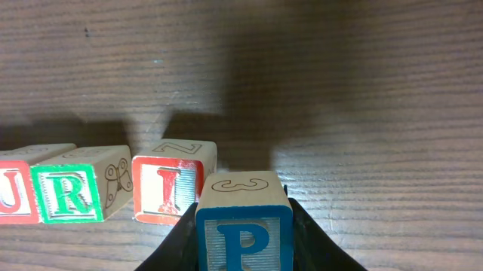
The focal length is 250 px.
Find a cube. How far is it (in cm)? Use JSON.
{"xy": [244, 214], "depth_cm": 7.5}
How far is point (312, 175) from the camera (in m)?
0.126
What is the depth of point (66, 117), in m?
0.131
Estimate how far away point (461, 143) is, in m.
0.116
